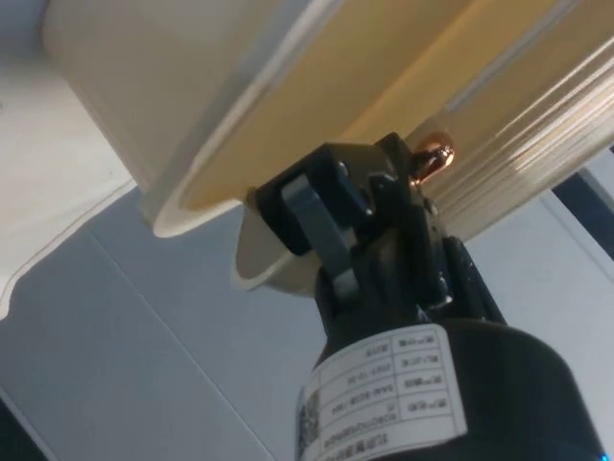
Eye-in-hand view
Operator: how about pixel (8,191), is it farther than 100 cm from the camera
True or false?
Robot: false
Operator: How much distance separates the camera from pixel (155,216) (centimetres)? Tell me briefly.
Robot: The depth of pixel (155,216) is 32.4 cm.
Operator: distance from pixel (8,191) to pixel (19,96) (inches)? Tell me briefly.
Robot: Pixel (19,96) lies at a distance from pixel (8,191) of about 4.9 in.
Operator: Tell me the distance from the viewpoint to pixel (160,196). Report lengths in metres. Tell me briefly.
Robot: The camera sees pixel (160,196) at a depth of 0.313 m.
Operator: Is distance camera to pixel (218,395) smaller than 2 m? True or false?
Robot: true
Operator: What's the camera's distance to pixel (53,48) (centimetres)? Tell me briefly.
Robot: Along the camera's viewing axis, pixel (53,48) is 34.7 cm out.
